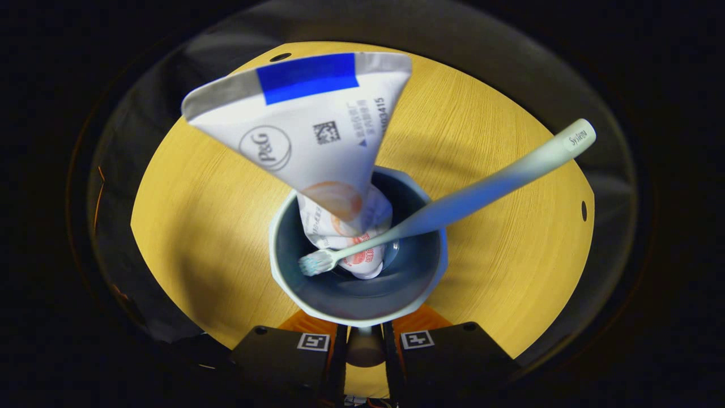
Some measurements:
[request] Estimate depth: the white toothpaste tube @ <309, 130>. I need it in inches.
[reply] 1.5 in
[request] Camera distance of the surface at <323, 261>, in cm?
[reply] 8.7 cm
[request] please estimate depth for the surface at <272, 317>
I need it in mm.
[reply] 164 mm
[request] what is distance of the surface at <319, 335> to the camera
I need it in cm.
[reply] 6.5 cm
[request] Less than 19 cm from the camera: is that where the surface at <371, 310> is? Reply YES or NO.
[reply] YES
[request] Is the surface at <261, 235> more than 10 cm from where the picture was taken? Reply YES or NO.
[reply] YES
